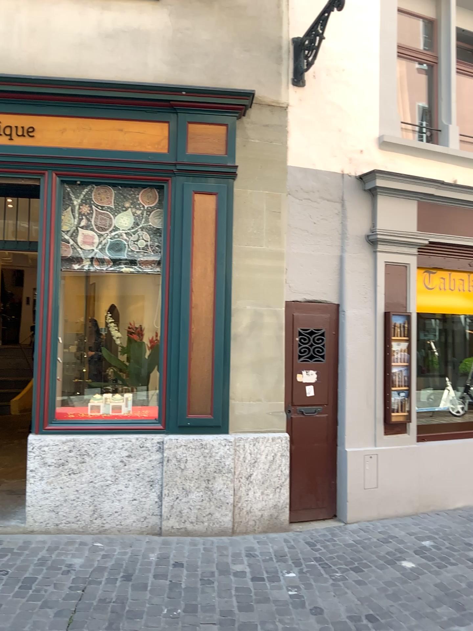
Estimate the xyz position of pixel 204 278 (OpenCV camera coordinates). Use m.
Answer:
(-0.27, -0.29, 4.30)

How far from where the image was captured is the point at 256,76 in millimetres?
4523

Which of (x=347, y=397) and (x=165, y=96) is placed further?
(x=347, y=397)

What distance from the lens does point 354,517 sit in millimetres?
4570

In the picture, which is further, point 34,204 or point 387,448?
point 387,448

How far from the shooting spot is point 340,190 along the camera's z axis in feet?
15.6

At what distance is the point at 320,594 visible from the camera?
3.30 meters

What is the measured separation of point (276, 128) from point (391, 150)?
1137mm

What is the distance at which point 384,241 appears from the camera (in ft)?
15.8

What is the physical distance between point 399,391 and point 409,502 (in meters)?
1.01

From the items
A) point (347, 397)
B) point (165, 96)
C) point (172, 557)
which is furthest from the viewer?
point (347, 397)

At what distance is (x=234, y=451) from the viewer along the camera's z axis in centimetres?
426

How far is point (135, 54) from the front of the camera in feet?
14.2

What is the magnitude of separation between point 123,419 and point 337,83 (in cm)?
354

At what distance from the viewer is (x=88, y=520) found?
13.5 feet

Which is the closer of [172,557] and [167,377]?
[172,557]

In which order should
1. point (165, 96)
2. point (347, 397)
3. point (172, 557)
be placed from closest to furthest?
point (172, 557) < point (165, 96) < point (347, 397)

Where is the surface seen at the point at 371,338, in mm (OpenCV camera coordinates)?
(1216, 217, 4754)

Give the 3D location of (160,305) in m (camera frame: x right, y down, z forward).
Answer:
(-0.64, -0.07, 4.34)

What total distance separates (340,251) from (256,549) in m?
2.58

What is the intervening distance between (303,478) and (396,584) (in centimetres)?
126

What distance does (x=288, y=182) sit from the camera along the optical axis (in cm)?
461

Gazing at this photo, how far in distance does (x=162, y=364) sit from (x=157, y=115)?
80.2 inches
